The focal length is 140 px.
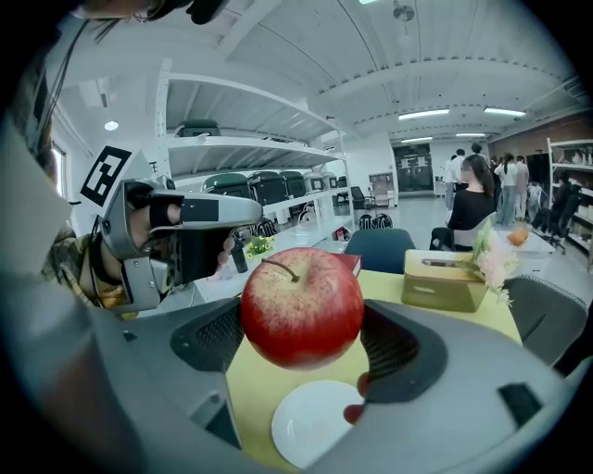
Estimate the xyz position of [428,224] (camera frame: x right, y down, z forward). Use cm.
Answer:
(283.4, -20.6, 244.6)

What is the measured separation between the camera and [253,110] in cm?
91.1

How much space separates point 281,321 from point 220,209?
10.7cm

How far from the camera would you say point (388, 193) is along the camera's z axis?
430.8 centimetres

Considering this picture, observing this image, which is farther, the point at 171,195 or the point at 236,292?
the point at 236,292

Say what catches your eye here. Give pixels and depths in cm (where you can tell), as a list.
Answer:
- red apple (303,306): 6.5 cm
- small white plate (310,421)
- wooden tissue box (446,277)

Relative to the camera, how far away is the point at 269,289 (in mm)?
74

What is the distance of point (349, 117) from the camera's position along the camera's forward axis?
2984 mm

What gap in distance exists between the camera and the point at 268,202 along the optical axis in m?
0.929

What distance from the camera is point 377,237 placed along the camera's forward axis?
2.133ft

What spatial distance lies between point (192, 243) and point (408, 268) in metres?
0.405

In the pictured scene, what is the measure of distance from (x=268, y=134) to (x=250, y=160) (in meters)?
0.652

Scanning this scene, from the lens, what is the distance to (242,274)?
81.7 cm

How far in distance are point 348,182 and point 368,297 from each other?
5.967 ft

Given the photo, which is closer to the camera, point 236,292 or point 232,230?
point 232,230

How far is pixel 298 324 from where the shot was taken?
0.197 feet

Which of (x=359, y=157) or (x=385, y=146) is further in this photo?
(x=359, y=157)

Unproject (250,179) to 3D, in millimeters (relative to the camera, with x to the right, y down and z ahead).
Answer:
(-344, -380, 903)
